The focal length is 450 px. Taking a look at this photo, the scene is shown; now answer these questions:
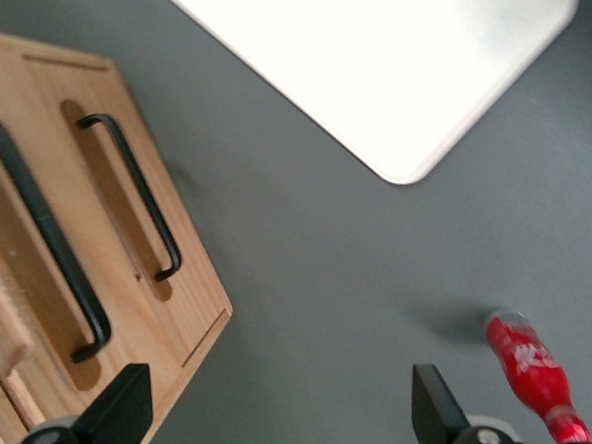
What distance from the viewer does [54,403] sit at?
26.9 cm

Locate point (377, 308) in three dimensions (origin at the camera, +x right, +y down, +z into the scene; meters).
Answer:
(0.103, 0.109, 0.557)

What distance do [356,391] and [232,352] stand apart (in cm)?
17.4

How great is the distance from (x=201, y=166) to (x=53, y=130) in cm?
20.2

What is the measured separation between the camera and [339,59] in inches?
19.21

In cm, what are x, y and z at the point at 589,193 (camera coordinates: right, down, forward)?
(32.6, -3.2, 48.4)

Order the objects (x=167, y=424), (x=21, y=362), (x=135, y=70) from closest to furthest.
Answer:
(x=21, y=362)
(x=135, y=70)
(x=167, y=424)

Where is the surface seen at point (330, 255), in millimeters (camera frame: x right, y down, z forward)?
(43, 41, 548)

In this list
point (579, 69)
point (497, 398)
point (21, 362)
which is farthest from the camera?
point (497, 398)

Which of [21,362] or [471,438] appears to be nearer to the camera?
[471,438]

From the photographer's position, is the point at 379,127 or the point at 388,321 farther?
the point at 388,321

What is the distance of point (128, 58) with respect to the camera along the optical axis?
20.67 inches

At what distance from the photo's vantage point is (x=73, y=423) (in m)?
0.107

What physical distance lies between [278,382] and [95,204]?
35.8cm

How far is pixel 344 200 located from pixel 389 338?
0.618ft

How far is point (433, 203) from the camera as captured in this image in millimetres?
513

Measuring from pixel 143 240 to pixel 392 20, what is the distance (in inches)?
13.57

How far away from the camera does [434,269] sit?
0.533 m

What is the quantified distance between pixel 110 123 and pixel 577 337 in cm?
57.2

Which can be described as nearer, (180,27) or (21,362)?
(21,362)

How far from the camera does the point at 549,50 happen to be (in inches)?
17.88

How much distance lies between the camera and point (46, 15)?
1.727ft

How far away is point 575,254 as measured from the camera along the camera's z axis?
0.503 metres
